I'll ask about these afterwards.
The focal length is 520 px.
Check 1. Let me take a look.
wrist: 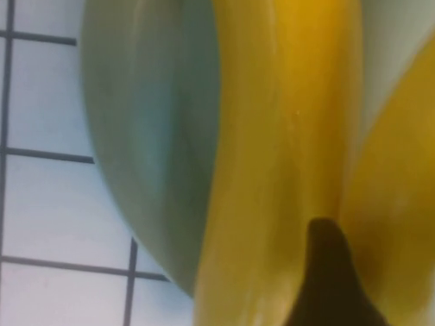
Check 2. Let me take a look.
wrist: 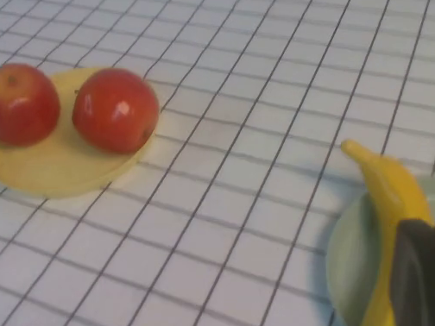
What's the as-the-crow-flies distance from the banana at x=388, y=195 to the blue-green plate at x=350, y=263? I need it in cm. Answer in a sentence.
Measured point to point, the banana at x=388, y=195 and the blue-green plate at x=350, y=263 are 6.4 cm apart.

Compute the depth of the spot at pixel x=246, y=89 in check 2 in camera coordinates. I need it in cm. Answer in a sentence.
Relative to the camera, the spot at pixel x=246, y=89 in check 2 sits at a depth of 56.0 cm.

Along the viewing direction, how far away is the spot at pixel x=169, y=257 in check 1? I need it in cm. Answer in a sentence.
Looking through the camera, the spot at pixel x=169, y=257 in check 1 is about 17.1 cm away.

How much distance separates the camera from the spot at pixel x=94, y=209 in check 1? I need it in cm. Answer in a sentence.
From the lens, the spot at pixel x=94, y=209 in check 1 is about 18.4 cm away.

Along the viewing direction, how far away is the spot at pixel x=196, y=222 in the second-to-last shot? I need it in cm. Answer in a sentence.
In camera coordinates, the spot at pixel x=196, y=222 in the second-to-last shot has a depth of 17.7 cm.

